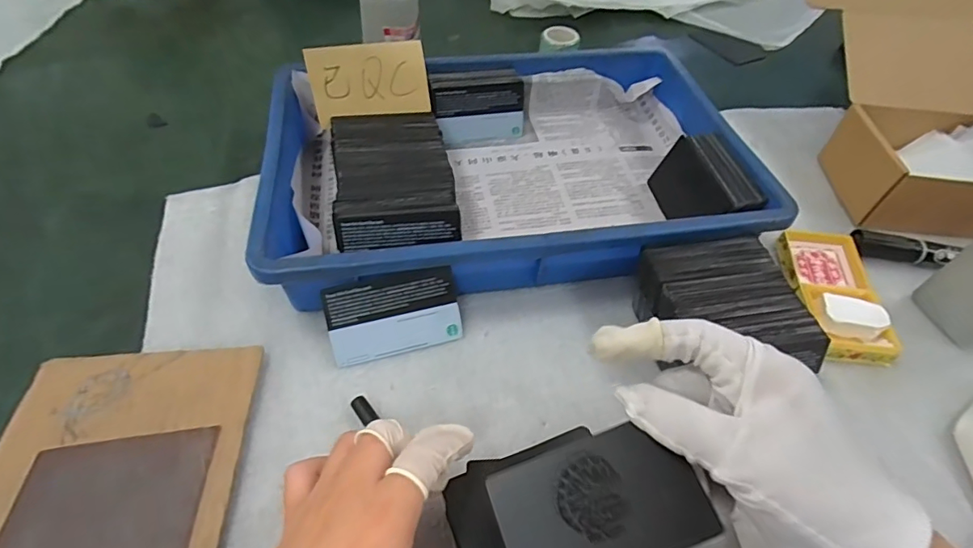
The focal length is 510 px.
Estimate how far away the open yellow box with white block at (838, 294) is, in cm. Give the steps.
Opposite edges: (806, 231), (869, 364)
True span ≈ 11.0 cm
Apparent span = √((869 − 806)² + (364 − 231)²) = 147 px
Distance from the camera = focal length × true span ÷ apparent span = 510 × 11.0 ÷ 147 = 38.2 cm
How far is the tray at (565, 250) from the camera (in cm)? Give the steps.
Opposite edges: (249, 236), (798, 205)
True span ≈ 45.7 cm
Apparent span = √((798 − 249)² + (236 − 205)²) = 550 px
Distance from the camera = focal length × true span ÷ apparent span = 510 × 45.7 ÷ 550 = 42.4 cm
